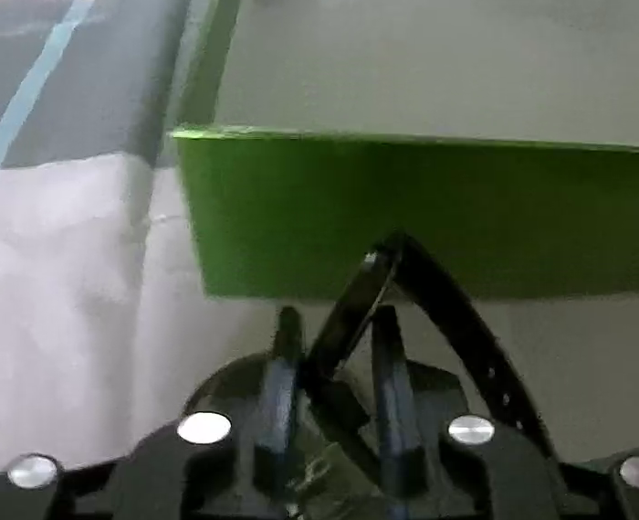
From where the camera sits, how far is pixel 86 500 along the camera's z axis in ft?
0.236

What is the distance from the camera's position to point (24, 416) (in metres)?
0.159

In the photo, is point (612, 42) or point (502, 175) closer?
point (502, 175)

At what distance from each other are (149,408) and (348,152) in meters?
0.100

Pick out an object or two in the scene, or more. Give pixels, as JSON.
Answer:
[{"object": "black strap watch", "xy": [445, 321]}]

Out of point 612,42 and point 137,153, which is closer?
point 137,153

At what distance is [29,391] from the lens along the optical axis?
16.5 centimetres

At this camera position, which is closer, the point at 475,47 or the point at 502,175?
the point at 502,175

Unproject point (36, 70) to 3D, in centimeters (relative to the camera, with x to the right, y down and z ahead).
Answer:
(-15.5, -9.7, 26.5)

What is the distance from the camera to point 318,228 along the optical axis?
15.9 cm

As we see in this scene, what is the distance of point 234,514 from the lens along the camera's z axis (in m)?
0.069

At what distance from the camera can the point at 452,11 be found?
308 mm

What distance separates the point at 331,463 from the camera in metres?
0.157

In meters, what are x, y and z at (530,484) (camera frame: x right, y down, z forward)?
(0.028, 0.031, 0.067)

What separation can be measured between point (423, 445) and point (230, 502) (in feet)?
0.095

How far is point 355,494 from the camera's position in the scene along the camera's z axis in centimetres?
15.3

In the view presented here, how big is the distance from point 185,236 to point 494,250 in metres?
0.110

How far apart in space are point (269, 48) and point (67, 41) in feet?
0.400
